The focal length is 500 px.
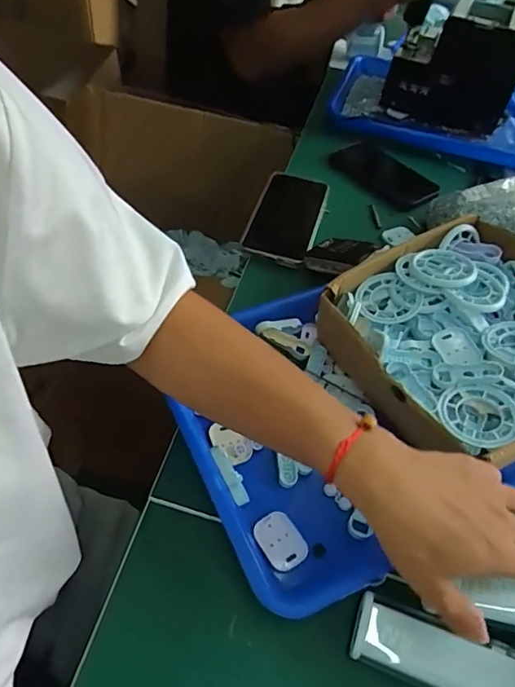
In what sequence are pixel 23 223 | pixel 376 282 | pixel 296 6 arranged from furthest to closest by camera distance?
pixel 296 6, pixel 376 282, pixel 23 223

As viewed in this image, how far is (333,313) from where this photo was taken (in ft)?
1.408

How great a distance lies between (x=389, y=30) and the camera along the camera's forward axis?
0.885 meters

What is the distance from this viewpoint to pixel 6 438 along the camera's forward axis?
245mm

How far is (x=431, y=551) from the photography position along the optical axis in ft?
0.915

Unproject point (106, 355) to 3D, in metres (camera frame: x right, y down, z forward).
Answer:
(-0.098, 0.008, 0.319)

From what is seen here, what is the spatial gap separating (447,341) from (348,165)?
0.398 metres

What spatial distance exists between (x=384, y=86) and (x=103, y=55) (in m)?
0.809

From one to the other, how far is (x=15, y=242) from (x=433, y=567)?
279 millimetres

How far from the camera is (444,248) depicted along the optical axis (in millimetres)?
472

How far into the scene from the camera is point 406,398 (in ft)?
1.246

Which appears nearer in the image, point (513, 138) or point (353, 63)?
point (513, 138)

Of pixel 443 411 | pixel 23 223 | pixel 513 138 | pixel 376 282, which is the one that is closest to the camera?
pixel 23 223

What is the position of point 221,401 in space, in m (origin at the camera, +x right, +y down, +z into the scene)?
(-0.024, 0.039, 0.330)

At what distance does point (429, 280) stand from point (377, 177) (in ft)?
1.047

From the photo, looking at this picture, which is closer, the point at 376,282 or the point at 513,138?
the point at 376,282

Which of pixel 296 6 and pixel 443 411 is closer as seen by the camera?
pixel 443 411

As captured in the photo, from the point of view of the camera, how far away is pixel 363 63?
897 millimetres

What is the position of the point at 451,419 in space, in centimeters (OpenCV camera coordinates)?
(14.2, 5.6, 37.1)

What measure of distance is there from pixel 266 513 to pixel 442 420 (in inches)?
5.87

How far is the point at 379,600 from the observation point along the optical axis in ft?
1.080

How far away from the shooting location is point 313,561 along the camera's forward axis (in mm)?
362

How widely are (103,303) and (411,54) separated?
70.7cm
